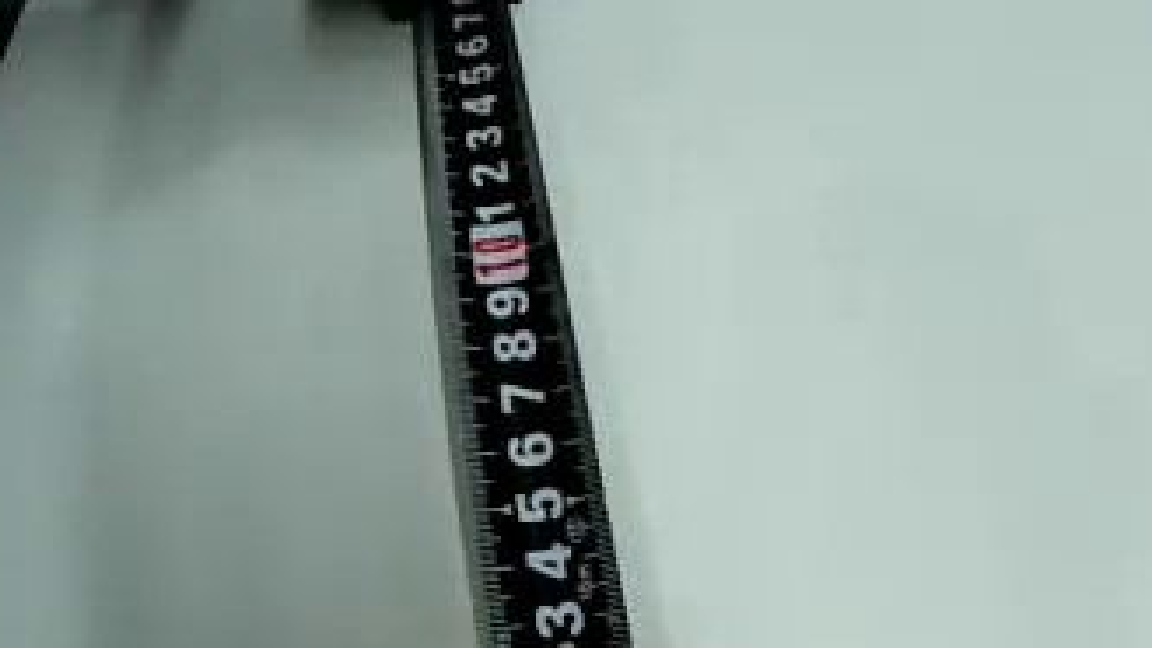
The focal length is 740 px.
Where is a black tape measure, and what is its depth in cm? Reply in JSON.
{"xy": [533, 509], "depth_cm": 11.6}
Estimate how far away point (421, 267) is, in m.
0.152
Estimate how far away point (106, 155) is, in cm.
16.6
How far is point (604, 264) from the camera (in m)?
0.152
